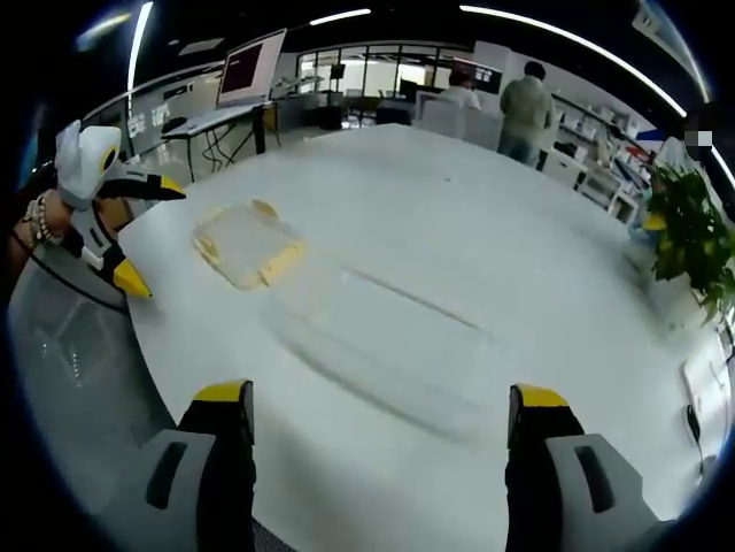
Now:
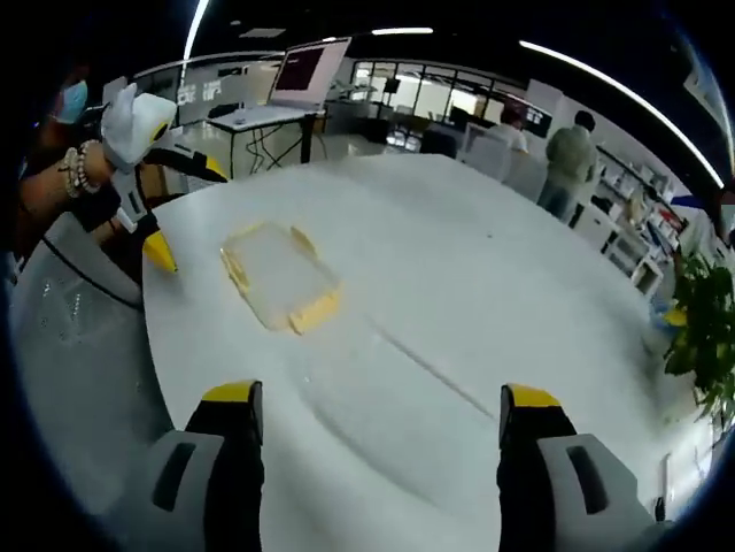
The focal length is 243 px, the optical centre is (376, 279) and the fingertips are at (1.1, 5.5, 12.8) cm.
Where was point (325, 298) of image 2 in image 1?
[289, 249]
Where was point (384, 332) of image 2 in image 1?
[354, 271]
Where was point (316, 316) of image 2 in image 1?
[282, 266]
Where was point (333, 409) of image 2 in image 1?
[309, 341]
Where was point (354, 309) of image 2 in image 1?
[320, 256]
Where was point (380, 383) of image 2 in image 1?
[355, 313]
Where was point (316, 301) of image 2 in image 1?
[280, 253]
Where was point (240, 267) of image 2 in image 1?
[210, 241]
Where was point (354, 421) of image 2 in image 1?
[333, 350]
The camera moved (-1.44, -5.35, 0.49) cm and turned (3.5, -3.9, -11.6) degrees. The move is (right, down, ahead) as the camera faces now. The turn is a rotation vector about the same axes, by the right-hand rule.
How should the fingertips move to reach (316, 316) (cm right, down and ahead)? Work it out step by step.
Same point in image 1: (282, 266)
Lens distortion: small
Corrected for the turn = (282, 266) rotated by (-3.5, 3.9, 11.6) degrees = (304, 264)
Shift in y = 264 - 316 = -52 px
Pixels from centre = 264 - 279 = -15 px
Depth = (focal length · move down - pixels from centre · move ahead) / shift = (243 · (-5.35) - (-15) · 0.49) / (-52) = (-1300.05 - (-7.35)) / (-52) = -1292.7 / (-52) = 24.9 cm
Right of the camera ≈ -6.3 cm
Down from the camera ≈ 3.9 cm
Offset = (right, down, depth) - fingertips = (-6.3, 3.9, 24.9) - (1.1, 5.5, 12.8) = (-7.4, -1.6, 12.1) cm
If I closed now, would that point be between the fingertips? no
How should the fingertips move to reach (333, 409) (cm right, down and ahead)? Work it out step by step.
Same point in image 1: (309, 341)
Lens distortion: too large to triangulate
Estimated depth ≈ 18.3 cm
Right of the camera ≈ -3.6 cm
Down from the camera ≈ 11.1 cm
Offset = (right, down, depth) - fingertips = (-3.6, 11.1, 18.3) - (1.1, 5.5, 12.8) = (-4.7, 5.6, 5.5) cm
If I closed now, would that point be between the fingertips? no
